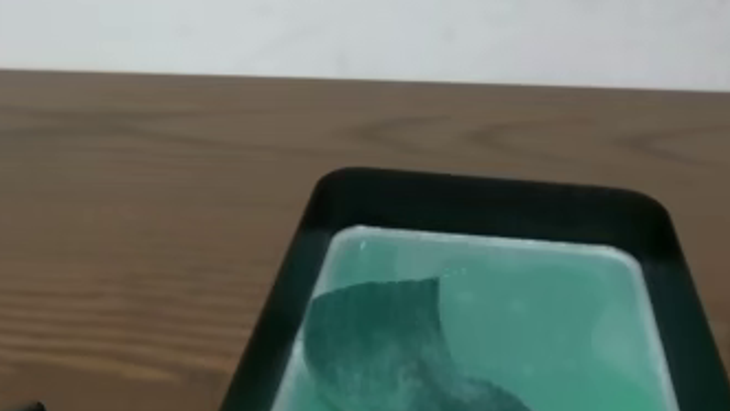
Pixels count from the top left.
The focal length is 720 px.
The camera is separated from the point at <495, 115> by 21.6 inches.
The range from the camera to the point at <432, 357> is 11.5 inches.
The distance between the lens and the point at <363, 376> is 11.3 inches.
The range from the camera to the point at <531, 95> is 22.9 inches.
